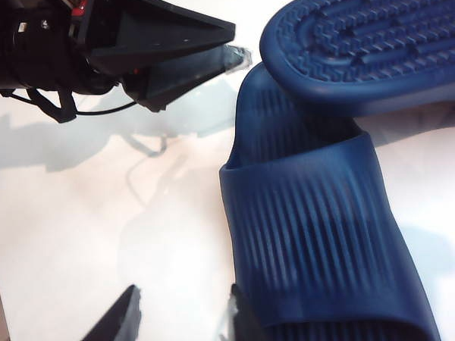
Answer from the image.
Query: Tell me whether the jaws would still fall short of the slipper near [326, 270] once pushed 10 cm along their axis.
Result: no
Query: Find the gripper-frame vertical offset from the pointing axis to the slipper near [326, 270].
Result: down: 6.4 cm
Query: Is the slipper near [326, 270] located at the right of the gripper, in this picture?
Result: yes
